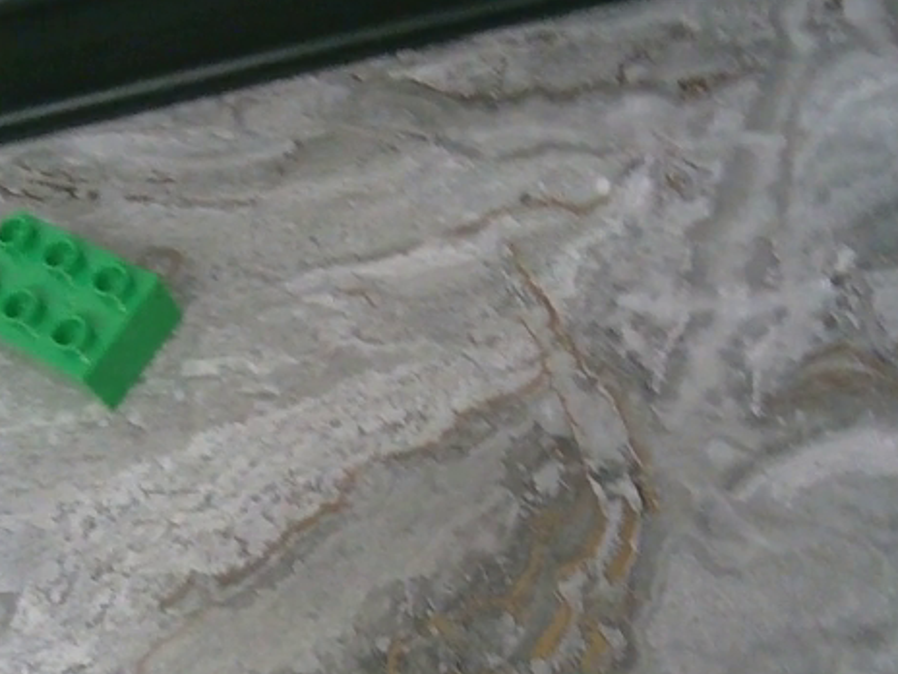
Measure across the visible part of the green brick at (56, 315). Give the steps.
Physical size ≈ 3.1 cm
Endpoints: (33, 355), (97, 247)
Size in pixels = √((97 - 33)² + (355 - 247)²) = 126 px
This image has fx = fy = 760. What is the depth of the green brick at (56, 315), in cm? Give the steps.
Distance = focal length × physical size / size in pixels = 760 × 3.1 / 126 = 18.7 cm
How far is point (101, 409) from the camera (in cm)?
19.4
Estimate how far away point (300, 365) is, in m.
0.19
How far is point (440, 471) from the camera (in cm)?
18.0
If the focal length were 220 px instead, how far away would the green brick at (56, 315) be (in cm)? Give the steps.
Distance = focal length × physical size / size in pixels = 220 × 3.1 / 126 = 5.4 cm
